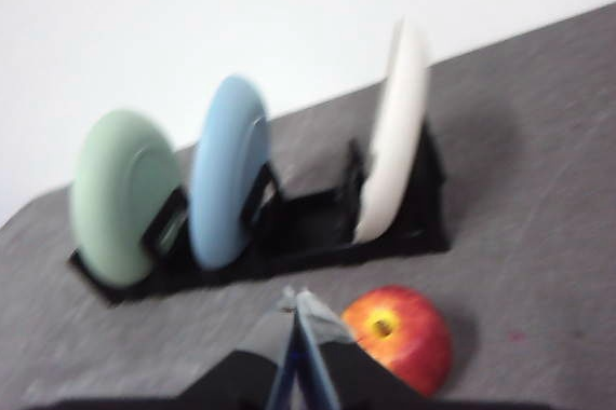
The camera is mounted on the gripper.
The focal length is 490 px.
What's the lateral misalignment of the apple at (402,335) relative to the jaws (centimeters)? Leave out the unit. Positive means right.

6.4

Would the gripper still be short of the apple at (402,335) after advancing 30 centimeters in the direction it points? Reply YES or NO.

NO

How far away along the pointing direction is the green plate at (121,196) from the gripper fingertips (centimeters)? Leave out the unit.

32.9

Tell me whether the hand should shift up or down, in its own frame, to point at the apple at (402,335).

down

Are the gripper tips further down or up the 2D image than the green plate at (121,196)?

down

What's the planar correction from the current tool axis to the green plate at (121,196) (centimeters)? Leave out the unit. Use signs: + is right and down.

[-16.8, 8.5]

